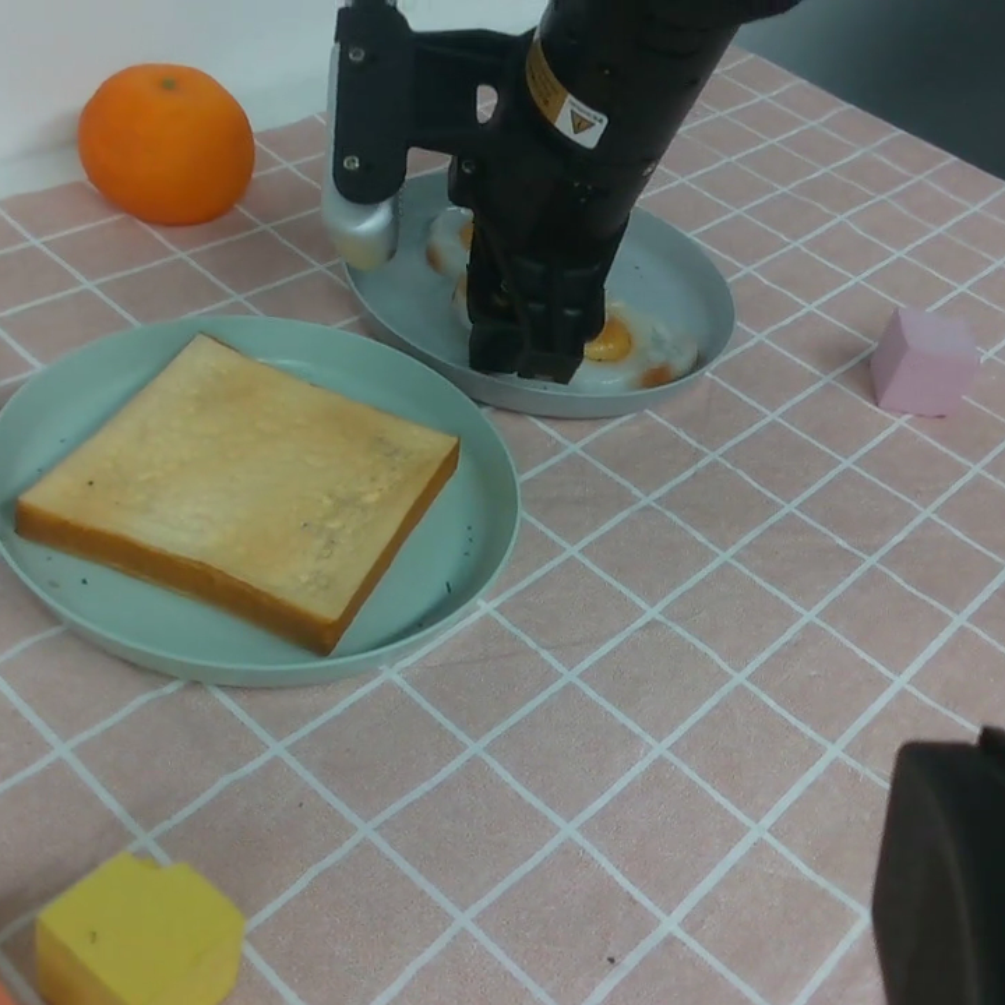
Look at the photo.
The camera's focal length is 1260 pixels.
Could a hand that only just wraps around the pale purple block @ <927, 353> manage to wrap around the toast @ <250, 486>?
no

Is the arm more likely to bump nearby things while moving the pale purple block @ <927, 353> than while moving the toast?
no

Cutting a taut straight cable from the camera to each object, which object, the pale purple block @ <927, 353> or the yellow block @ <138, 933>, gets the shorter cable?
the yellow block

With two side-by-side cameras at this spot, which would have the smaller pixel offset between views: the toast or the yellow block @ <138, 933>?
the toast

From the middle of the image, which direction, right or left, should a sideways sweep go so that it meets the toast on its way to the border?
left

If the arm was aimed at the pale purple block @ <927, 353> but stopped at the toast, on which side of its target did it miss, right or left?
left

